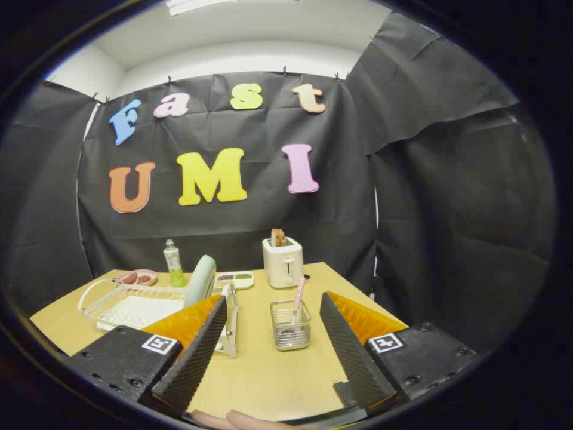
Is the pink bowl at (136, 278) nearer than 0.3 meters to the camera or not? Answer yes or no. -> No.
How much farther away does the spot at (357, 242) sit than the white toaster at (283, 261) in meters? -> 0.396 meters.
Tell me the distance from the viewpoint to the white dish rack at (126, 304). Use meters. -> 0.368 meters.
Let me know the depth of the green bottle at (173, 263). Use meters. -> 0.605 meters.
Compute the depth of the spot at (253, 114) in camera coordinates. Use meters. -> 0.940 meters.
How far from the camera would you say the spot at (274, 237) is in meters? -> 0.717 meters.
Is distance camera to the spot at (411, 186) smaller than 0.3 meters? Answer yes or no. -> No.
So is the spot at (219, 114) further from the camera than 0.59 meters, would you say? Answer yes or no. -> Yes.
